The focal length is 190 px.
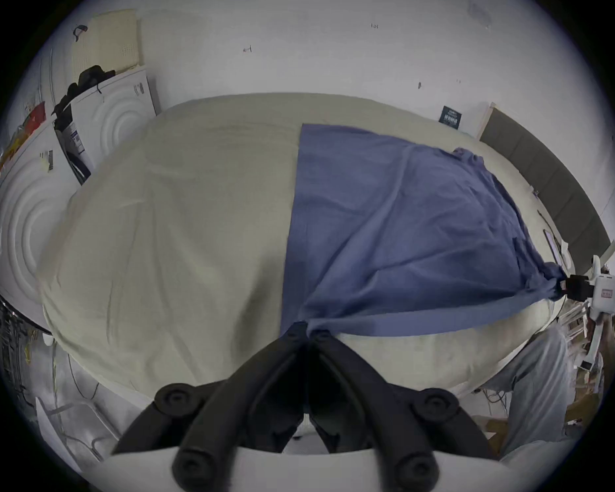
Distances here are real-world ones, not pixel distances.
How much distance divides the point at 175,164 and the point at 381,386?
17.01 inches

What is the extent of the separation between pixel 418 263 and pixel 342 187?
5.80 inches

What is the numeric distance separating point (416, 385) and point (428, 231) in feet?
0.62

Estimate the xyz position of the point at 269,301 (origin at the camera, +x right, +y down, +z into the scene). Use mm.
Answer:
(-35, 52, 167)

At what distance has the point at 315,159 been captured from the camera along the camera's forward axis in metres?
0.30

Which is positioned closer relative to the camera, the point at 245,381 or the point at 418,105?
the point at 245,381

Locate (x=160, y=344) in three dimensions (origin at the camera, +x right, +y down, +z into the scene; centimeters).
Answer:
(-14.8, 9.9, 13.2)

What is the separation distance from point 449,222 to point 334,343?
0.898 feet

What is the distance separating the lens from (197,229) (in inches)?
8.14

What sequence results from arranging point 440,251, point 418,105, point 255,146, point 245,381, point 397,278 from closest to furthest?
point 245,381 → point 397,278 → point 440,251 → point 255,146 → point 418,105

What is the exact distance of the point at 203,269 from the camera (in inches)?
7.09

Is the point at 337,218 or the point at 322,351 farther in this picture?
the point at 337,218

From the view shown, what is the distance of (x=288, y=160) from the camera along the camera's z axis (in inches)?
11.50

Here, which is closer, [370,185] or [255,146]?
[370,185]

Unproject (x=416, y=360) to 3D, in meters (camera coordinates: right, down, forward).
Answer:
(0.105, 0.110, 0.138)

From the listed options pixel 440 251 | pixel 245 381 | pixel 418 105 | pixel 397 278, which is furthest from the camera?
pixel 418 105

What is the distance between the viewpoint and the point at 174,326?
0.14 metres

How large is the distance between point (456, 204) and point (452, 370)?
0.918 feet

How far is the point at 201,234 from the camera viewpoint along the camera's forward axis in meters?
0.20

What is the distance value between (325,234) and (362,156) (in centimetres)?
20.8

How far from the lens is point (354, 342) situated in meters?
0.15

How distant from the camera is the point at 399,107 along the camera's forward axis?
0.83 m

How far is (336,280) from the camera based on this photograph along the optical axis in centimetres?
17.8
